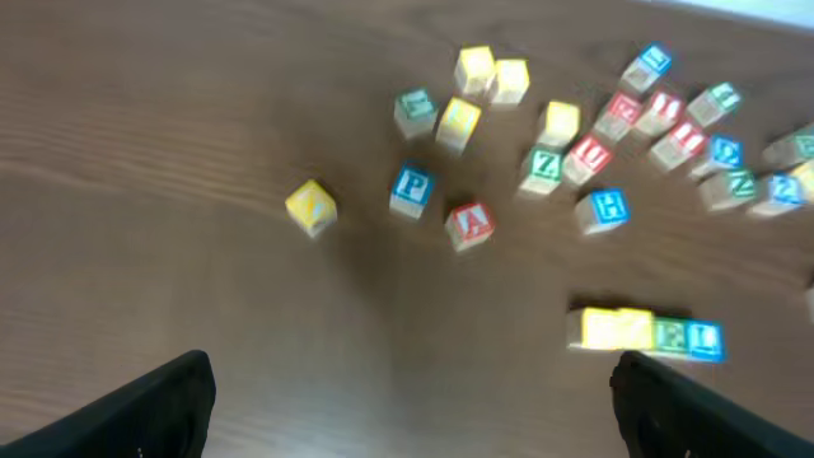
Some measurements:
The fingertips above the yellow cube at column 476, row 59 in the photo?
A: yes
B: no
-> B
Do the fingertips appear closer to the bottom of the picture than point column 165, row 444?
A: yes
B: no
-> B
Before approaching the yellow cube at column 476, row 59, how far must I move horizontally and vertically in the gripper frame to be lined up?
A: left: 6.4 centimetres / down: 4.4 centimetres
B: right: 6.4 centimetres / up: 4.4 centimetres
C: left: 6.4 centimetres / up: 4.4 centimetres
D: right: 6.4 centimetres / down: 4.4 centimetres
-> B
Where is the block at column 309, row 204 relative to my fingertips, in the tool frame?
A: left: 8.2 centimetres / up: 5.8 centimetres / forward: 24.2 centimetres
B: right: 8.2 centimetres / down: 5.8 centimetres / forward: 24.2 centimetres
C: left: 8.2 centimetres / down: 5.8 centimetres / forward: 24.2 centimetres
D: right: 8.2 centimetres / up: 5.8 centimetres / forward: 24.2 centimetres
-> C
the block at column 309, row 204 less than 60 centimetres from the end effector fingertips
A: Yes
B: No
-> A
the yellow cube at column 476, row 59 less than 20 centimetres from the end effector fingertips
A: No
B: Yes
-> A
